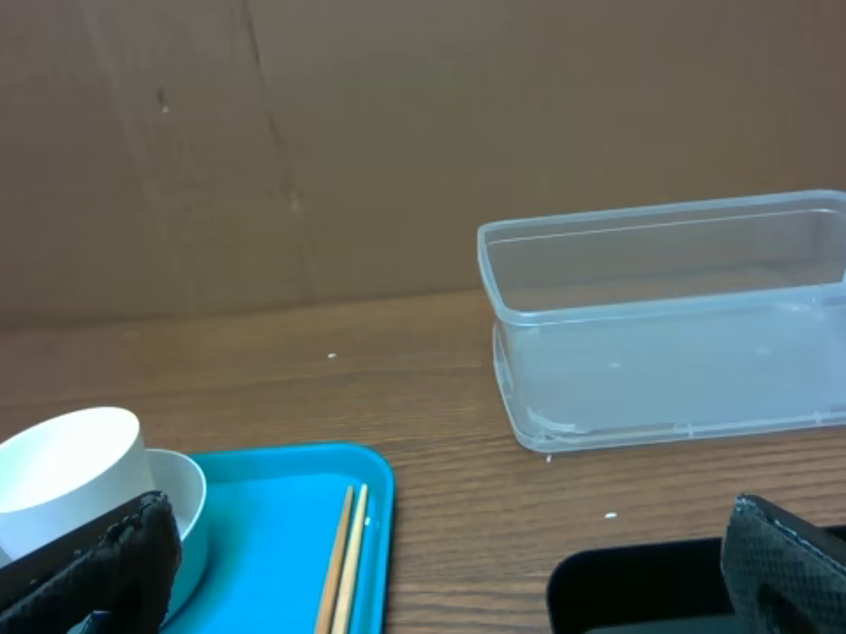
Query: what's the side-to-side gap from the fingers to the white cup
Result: Roughly 198 millimeters to the left.
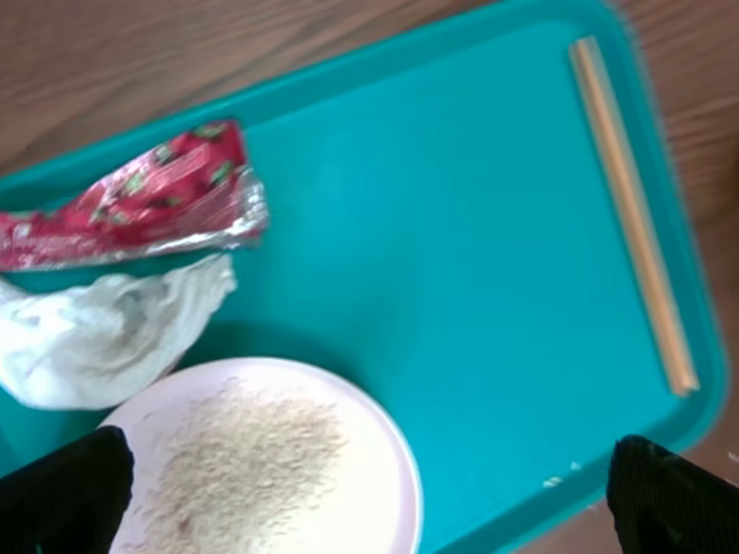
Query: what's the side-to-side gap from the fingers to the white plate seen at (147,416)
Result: Roughly 111 millimeters to the left.
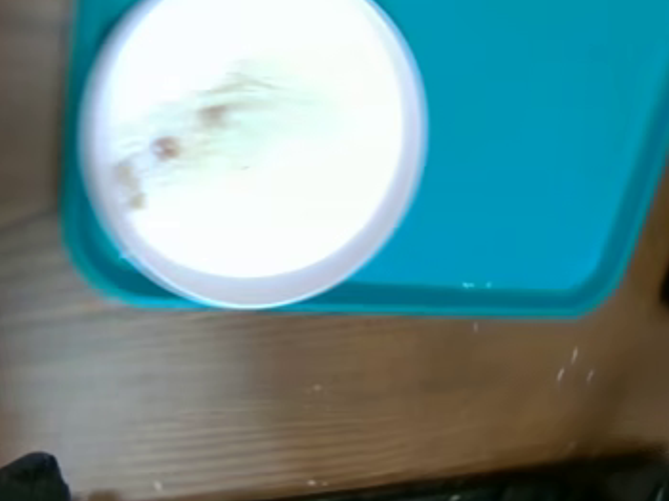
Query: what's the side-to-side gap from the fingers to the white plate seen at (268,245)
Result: Roughly 57 millimeters to the left.
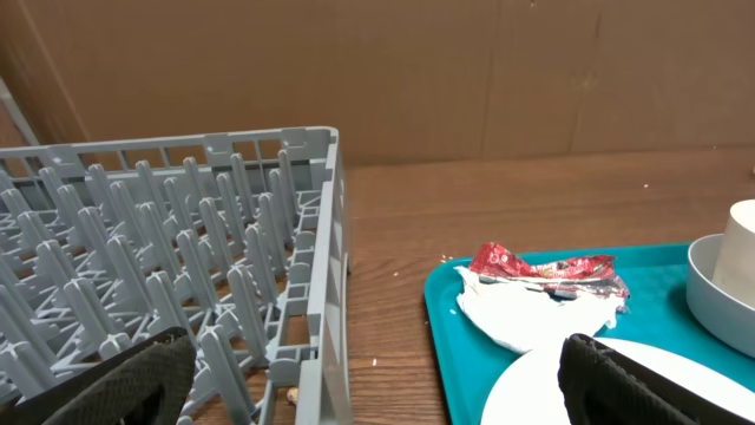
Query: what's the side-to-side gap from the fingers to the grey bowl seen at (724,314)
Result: Roughly 249 millimeters to the right.
